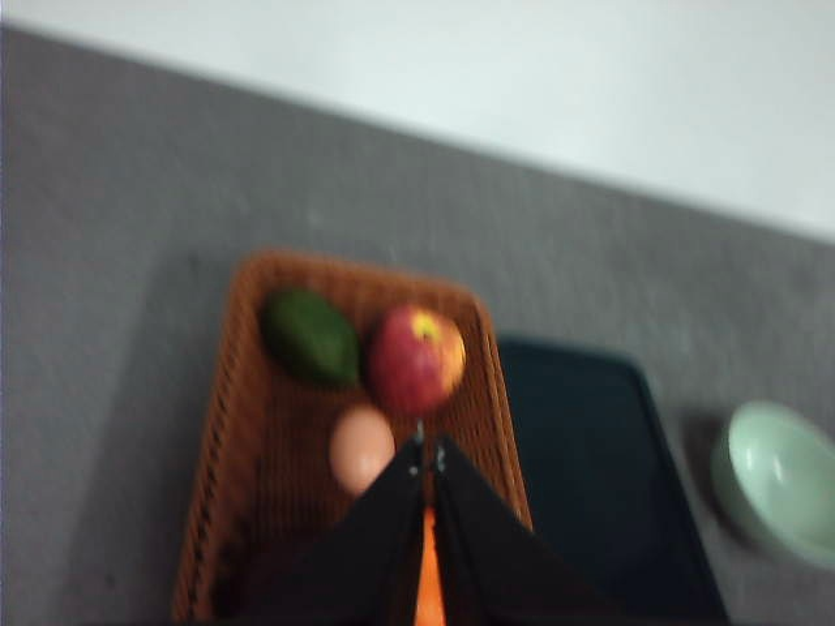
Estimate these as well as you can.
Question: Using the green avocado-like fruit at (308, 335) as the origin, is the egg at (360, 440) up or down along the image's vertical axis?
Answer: down

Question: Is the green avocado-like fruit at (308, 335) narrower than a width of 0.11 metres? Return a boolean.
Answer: true

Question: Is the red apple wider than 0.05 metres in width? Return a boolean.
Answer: true

